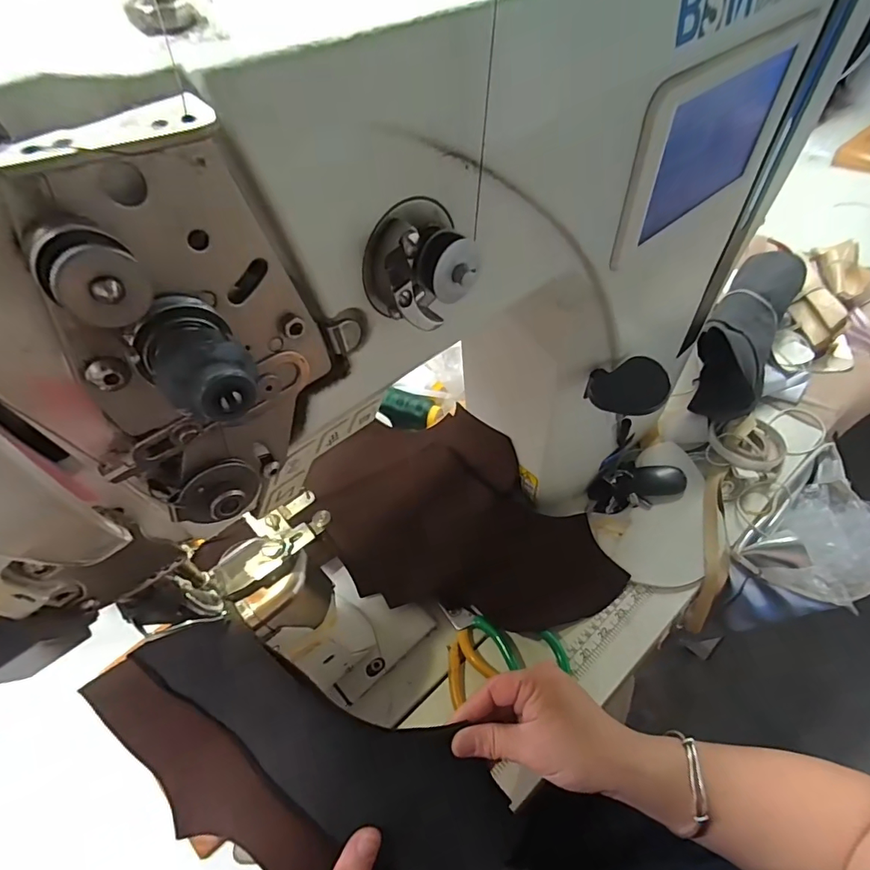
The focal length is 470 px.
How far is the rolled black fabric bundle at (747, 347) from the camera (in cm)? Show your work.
Edge pixels: (777, 249), (710, 423)
Real size ≈ 22.8 cm
Size in the image = sqrt((777 - 710)^2 + (423 - 249)^2) = 186 px
Depth = focal length * real size / size in the image = 470 * 22.8 / 186 = 57.6 cm
